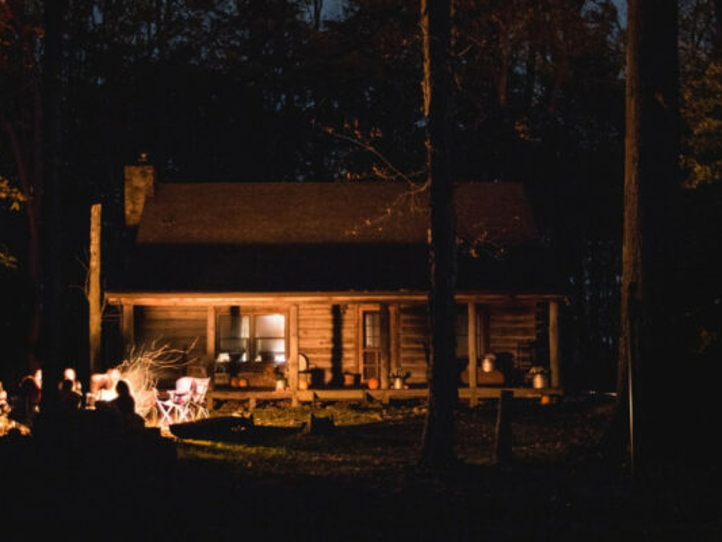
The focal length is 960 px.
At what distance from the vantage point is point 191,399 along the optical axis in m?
18.7

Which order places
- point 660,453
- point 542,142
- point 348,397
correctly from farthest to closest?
1. point 542,142
2. point 348,397
3. point 660,453

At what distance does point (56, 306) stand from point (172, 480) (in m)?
7.95

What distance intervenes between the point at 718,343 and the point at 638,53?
421cm

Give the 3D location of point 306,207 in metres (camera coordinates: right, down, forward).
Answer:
(-1.45, -1.68, 25.57)

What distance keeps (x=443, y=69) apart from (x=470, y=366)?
10.7 meters

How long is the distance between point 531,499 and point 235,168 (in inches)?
1079

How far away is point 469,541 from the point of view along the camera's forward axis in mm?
8678

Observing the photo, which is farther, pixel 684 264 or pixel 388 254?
pixel 388 254

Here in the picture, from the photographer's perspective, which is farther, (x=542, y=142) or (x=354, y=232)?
(x=542, y=142)

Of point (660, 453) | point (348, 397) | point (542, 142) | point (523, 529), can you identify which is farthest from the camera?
point (542, 142)

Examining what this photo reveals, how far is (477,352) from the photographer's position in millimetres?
23877

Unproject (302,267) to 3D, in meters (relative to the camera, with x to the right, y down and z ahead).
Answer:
(-1.41, -0.08, 23.23)

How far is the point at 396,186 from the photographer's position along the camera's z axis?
86.9ft

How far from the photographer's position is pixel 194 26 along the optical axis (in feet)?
115

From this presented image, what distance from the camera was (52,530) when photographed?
8.75 meters

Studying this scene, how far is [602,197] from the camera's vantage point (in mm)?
35345

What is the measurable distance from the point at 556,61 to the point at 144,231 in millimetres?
15808

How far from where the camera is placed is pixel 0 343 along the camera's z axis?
31.1 metres

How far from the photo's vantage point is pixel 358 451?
1489cm

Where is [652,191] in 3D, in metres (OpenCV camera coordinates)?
(4.03, -1.10, 13.37)

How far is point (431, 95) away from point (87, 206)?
24080 mm

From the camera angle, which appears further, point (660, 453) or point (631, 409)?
point (660, 453)
